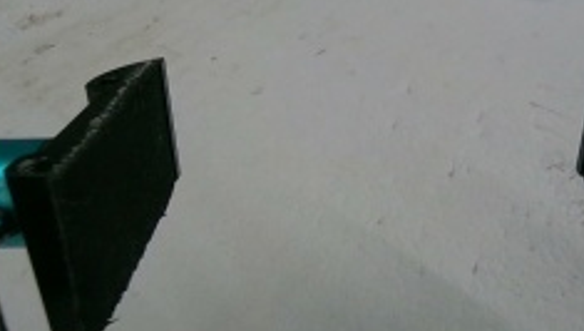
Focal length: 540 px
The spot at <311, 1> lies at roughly 24.6 cm from the camera.
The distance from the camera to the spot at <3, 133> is 20.9 cm.
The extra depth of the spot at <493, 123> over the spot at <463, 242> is 2.9 cm.
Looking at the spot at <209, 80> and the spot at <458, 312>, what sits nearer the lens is the spot at <458, 312>.
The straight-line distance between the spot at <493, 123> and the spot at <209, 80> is 10.8 cm.
